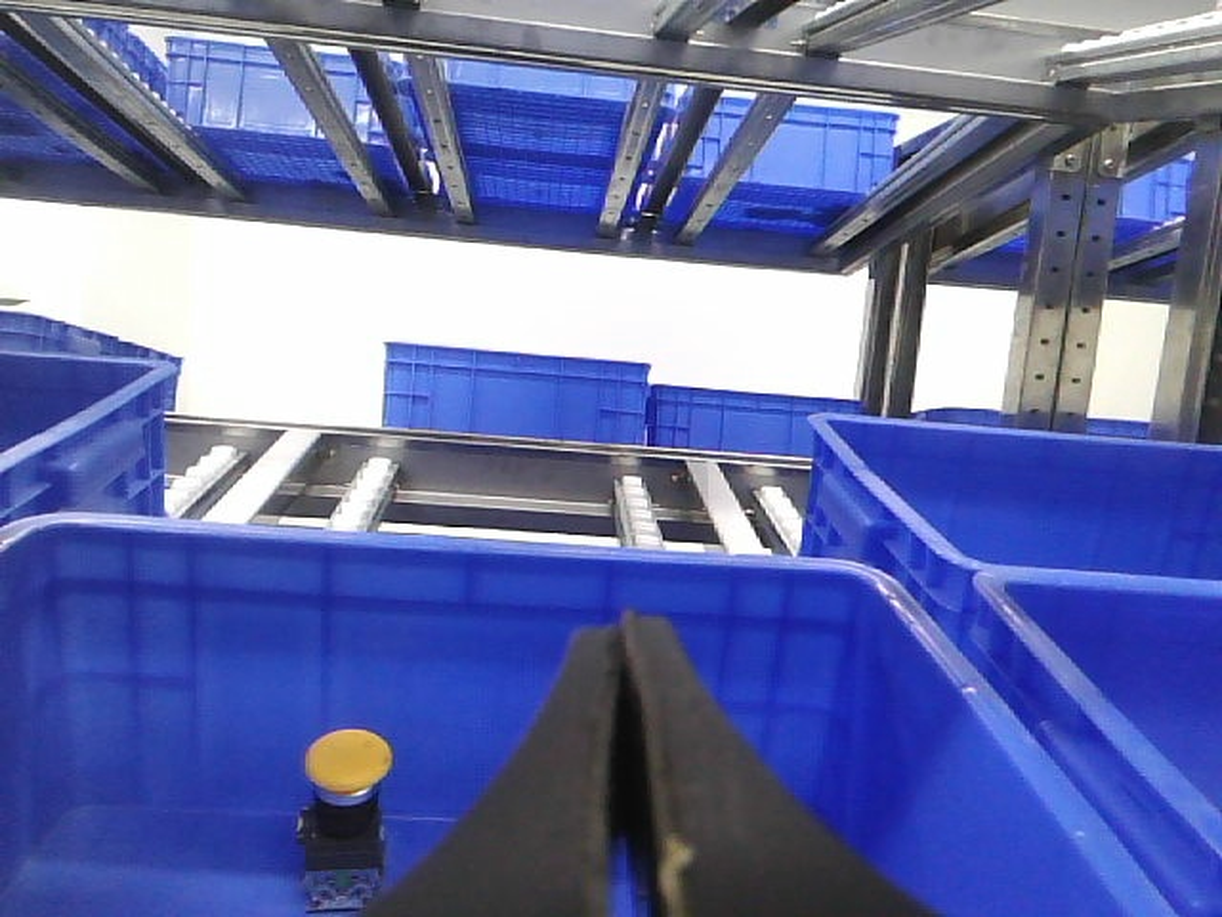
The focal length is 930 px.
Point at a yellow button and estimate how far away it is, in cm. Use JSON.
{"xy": [348, 763], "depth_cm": 41.1}
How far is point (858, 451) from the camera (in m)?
0.730
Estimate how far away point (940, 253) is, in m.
1.504
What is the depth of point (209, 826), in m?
0.465
